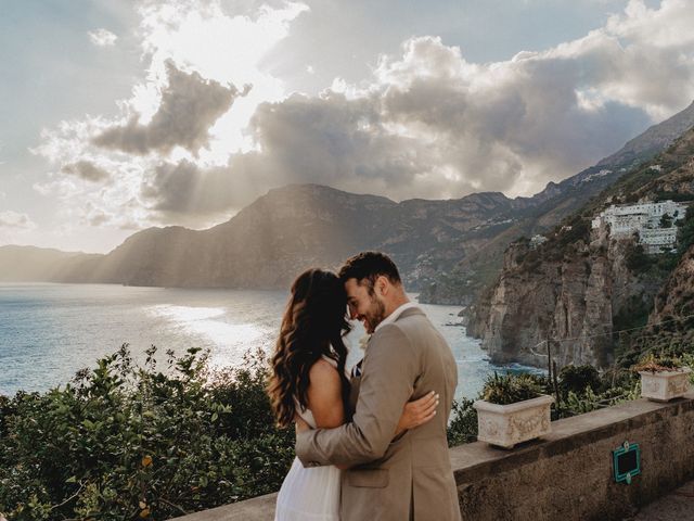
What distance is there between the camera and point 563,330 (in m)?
62.6

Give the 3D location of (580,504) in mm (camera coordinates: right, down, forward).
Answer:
(1685, 1755, 3510)

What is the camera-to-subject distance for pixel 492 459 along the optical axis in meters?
2.90

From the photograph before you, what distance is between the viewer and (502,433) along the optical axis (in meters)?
3.04

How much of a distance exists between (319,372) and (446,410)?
18.9 inches

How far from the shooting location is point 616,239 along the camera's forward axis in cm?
6200

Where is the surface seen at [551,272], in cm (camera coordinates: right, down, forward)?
(2921, 178, 6956)

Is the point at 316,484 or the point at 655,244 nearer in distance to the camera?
the point at 316,484

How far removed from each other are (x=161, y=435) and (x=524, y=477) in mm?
2605

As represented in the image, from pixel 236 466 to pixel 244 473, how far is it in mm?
782

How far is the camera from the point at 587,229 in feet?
234

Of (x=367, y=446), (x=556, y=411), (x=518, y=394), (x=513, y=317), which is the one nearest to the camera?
(x=367, y=446)

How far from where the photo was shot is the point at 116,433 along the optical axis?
3854mm

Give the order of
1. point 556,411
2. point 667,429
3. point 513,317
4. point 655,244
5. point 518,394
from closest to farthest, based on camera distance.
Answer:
1. point 518,394
2. point 667,429
3. point 556,411
4. point 655,244
5. point 513,317

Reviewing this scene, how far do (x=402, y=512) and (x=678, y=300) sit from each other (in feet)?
166

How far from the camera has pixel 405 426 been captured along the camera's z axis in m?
1.56

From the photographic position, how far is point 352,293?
1796mm

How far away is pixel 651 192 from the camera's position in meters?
71.4

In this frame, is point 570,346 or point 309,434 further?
point 570,346

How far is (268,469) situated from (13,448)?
2742 millimetres

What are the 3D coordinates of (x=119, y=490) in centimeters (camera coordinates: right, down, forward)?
(-162, 163, 346)

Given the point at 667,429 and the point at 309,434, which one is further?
the point at 667,429

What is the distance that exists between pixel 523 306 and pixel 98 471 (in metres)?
75.0
